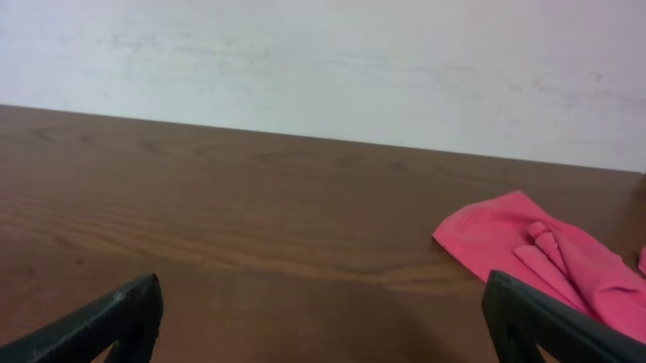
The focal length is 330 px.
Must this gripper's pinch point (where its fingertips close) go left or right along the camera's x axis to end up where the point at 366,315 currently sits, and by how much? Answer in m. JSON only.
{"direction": "right", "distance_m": 0.042}

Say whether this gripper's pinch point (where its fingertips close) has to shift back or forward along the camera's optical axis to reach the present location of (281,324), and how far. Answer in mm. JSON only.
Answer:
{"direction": "forward", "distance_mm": 181}

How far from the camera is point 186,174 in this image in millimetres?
469

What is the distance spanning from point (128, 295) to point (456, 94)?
56.4cm

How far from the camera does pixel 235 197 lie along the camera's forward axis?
43.1cm

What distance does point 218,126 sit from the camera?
62.8 centimetres

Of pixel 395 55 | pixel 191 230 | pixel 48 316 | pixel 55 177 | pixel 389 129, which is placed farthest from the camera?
pixel 389 129

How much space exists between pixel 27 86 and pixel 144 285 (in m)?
0.793

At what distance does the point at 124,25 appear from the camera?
55.8 centimetres

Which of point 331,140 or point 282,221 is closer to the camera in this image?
point 282,221

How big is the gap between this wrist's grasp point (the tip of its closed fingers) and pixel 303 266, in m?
0.246

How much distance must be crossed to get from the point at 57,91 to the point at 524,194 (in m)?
0.842

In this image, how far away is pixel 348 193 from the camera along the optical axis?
457 mm

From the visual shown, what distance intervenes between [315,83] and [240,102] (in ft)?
0.470

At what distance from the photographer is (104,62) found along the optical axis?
0.595 metres

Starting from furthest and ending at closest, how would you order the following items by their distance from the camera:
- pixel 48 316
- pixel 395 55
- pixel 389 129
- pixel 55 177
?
pixel 389 129
pixel 395 55
pixel 55 177
pixel 48 316

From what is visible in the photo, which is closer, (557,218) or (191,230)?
(191,230)

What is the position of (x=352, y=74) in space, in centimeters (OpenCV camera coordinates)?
(5.5, -17.8, 54.7)

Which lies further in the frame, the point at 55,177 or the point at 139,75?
the point at 139,75

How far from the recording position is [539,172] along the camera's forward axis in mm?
551

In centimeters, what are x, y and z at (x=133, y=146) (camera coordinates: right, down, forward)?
(-30.4, -5.5, 53.2)

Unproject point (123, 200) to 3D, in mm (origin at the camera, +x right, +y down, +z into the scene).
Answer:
(-246, 25, 407)

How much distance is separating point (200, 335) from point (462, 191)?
39.4 centimetres

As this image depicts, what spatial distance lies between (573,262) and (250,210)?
35.6cm

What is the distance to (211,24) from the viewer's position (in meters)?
0.539

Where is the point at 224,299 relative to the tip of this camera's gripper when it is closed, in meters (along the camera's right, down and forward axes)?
(-0.086, 0.073, 0.198)

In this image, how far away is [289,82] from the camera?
568 mm
